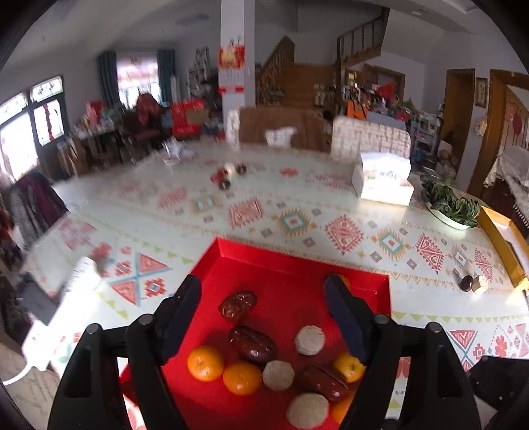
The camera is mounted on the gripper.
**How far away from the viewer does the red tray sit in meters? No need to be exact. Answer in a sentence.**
It's roughly 0.26 m from the lens.

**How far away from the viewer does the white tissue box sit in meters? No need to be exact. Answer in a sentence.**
It's roughly 0.38 m from the lens.

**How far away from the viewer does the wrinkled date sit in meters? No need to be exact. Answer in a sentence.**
It's roughly 0.20 m from the lens.

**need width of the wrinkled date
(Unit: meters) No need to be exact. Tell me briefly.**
Around 0.03 m across.

